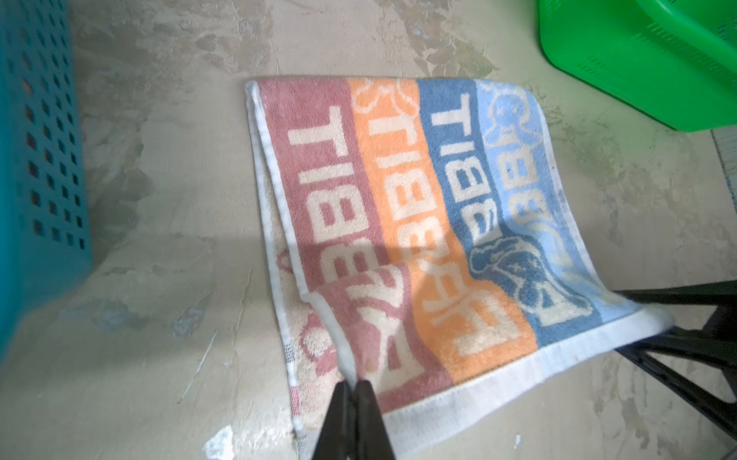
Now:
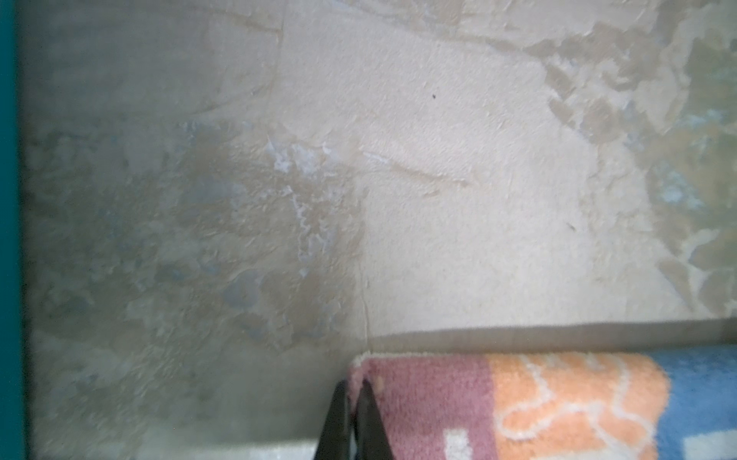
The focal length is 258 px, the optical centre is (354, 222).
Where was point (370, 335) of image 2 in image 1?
[280, 71]
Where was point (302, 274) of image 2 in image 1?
[240, 39]
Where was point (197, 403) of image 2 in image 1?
[184, 93]
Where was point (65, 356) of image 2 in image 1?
[97, 62]
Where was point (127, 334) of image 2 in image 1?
[138, 55]
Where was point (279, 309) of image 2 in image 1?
[229, 54]
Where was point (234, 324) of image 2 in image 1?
[204, 57]
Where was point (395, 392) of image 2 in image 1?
[294, 88]
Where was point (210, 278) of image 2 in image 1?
[188, 34]
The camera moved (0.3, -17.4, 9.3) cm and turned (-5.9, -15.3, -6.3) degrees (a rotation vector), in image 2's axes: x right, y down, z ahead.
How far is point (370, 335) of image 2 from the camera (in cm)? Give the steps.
In image 1: (280, 71)
Lens distortion: small, but non-square pixels can throw off triangulation
Estimated depth ≈ 10.1 cm
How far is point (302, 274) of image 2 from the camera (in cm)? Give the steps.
In image 1: (240, 39)
Lens distortion: small, but non-square pixels can throw off triangulation
Estimated depth ≈ 10.1 cm
